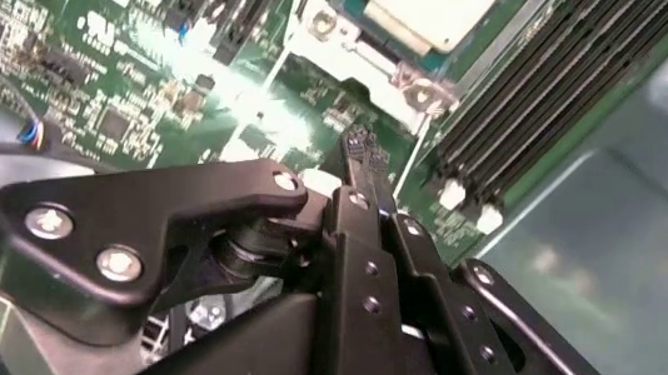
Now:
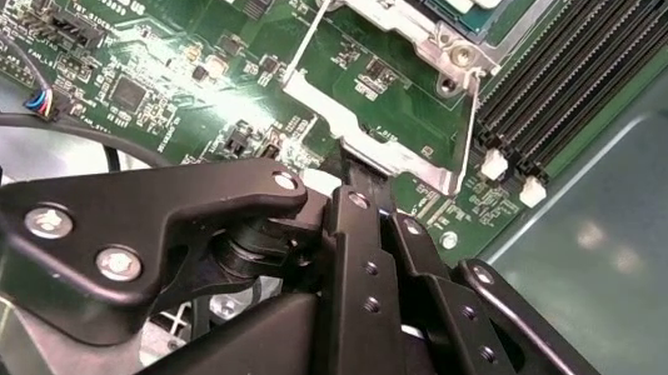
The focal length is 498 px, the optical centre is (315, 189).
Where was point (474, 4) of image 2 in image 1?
[431, 48]
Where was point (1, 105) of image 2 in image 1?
[0, 131]
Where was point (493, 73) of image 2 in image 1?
[451, 110]
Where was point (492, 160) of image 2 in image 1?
[451, 189]
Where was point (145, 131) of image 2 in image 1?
[131, 158]
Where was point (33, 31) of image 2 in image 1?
[25, 68]
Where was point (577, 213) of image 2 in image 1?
[530, 239]
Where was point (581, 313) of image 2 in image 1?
hidden
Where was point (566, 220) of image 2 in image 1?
[520, 246]
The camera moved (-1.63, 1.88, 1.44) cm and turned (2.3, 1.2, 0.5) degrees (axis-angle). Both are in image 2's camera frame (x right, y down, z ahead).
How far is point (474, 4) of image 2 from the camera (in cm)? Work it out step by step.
Match in image 1: (431, 48)
Lens distortion: small
With the camera's turn undone = (431, 48) rotated by (-2.3, -1.2, -0.5) degrees = (418, 69)
Shift in y = 69 - 4 = 65 px
Pixels from centre = 69 - 189 = -120 px
Depth = (focal length * move down - pixels from centre * move ahead) / shift = (498 * 1.88 - (-120) * 1.44) / 65 = (936.24 - (-172.8)) / 65 = 1109.04 / 65 = 17.1 cm
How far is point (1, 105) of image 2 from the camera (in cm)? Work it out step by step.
Match in image 1: (0, 131)
Lens distortion: small
With the camera's turn undone = (0, 131) rotated by (-2.3, -1.2, -0.5) degrees = (-14, 153)
Shift in y = 153 - 105 = 48 px
Pixels from centre = 153 - 189 = -36 px
Depth = (focal length * move down - pixels from centre * move ahead) / shift = (498 * 1.88 - (-36) * 1.44) / 48 = (936.24 - (-51.84)) / 48 = 988.08 / 48 = 20.6 cm
